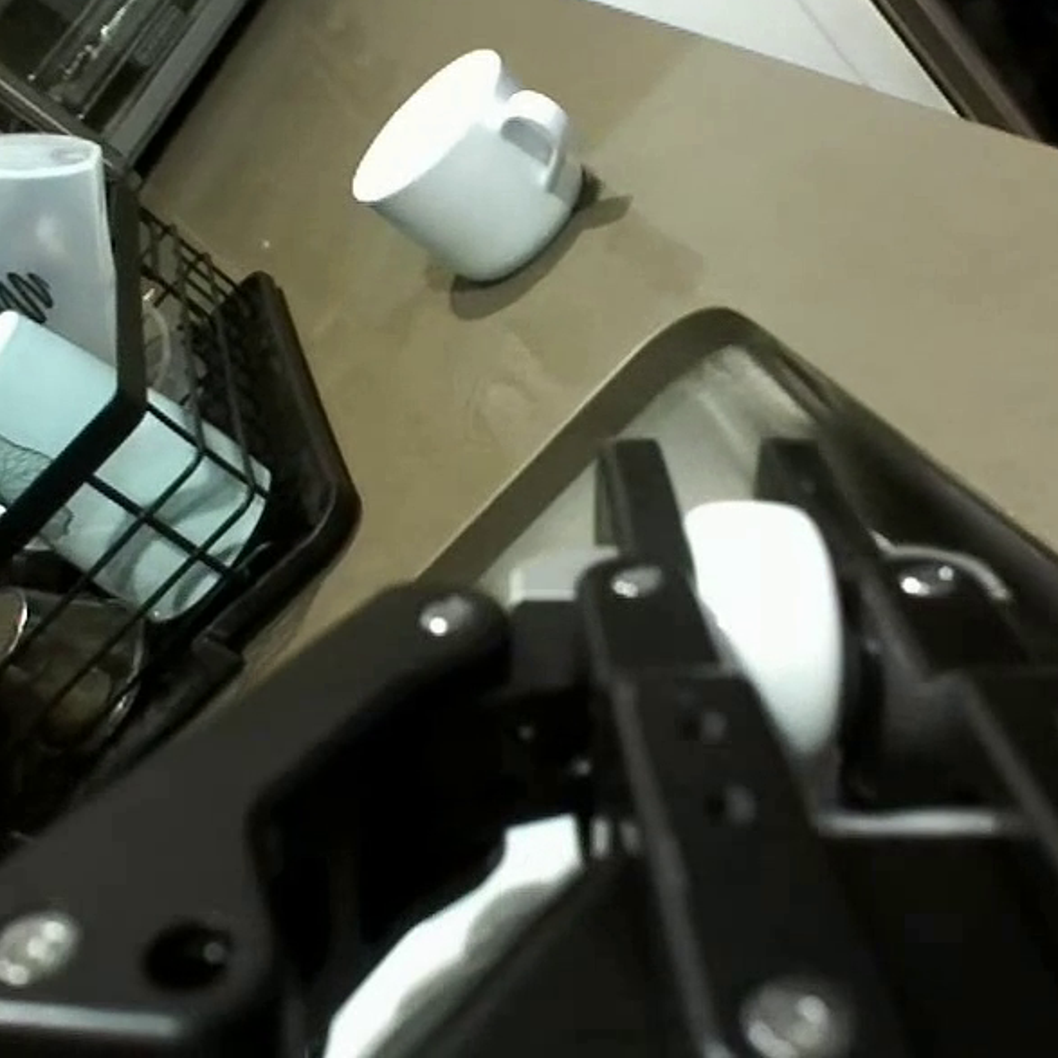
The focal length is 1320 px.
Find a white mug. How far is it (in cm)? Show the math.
Position in the image: (467, 172)
Endpoints: (420, 241), (538, 94)
Span in the image = sqrt((538 - 420)^2 + (241 - 94)^2) = 189 px
True span: about 8.4 cm
Depth = focal length * true span / span in the image = 1320 * 8.4 / 189 = 58.7 cm
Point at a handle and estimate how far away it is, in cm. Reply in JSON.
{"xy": [532, 127], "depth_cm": 55.3}
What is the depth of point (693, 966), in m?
0.073
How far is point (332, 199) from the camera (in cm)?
89.1
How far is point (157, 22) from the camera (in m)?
1.469
